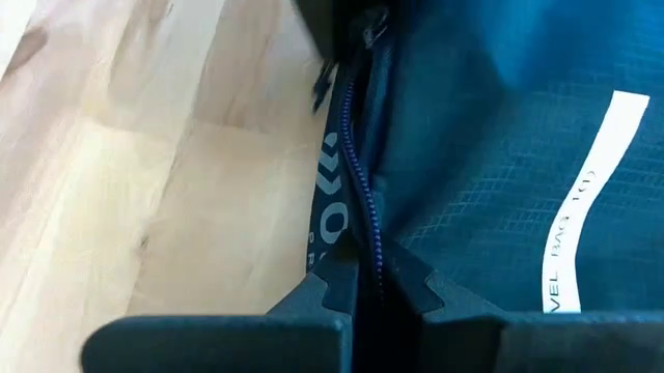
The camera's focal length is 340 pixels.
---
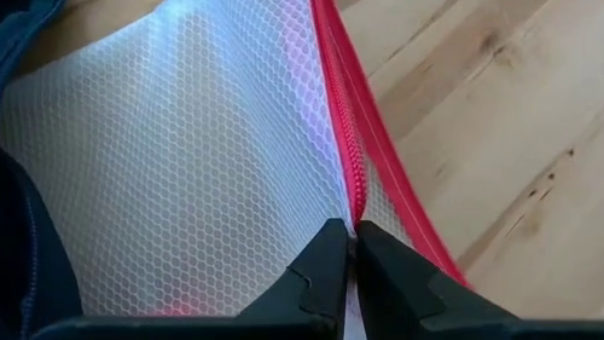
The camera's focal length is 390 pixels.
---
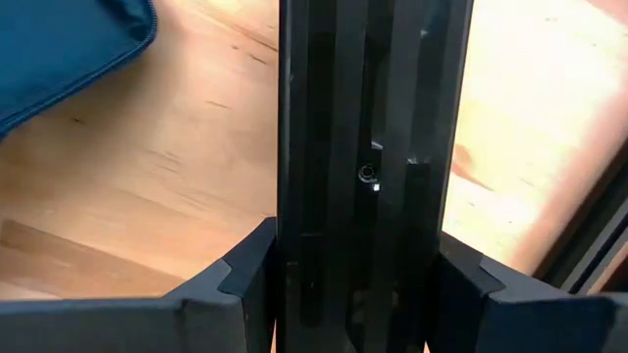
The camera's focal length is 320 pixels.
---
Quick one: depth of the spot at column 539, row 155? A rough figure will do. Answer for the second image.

273 millimetres

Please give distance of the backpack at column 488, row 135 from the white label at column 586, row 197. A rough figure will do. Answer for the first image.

54 millimetres

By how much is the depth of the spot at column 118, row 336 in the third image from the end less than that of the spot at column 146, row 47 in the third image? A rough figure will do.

131 millimetres

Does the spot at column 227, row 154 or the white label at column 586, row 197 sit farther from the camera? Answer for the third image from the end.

the spot at column 227, row 154

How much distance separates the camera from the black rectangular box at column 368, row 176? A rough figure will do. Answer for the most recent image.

71 millimetres

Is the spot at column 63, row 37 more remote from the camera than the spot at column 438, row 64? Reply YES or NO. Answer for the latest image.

YES

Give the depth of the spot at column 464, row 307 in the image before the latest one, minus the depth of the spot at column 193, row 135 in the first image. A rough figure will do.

-107 millimetres

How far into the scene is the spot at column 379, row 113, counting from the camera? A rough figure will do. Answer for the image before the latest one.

248 millimetres

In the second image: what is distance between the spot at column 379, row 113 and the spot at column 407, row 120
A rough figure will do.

21 millimetres

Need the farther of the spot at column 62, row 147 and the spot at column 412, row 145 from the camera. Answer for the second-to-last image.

the spot at column 412, row 145

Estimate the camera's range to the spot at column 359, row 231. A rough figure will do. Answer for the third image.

74 millimetres

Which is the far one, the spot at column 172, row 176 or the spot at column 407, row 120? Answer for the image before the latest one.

the spot at column 407, row 120

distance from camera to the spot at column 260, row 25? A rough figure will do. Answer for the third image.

167 millimetres

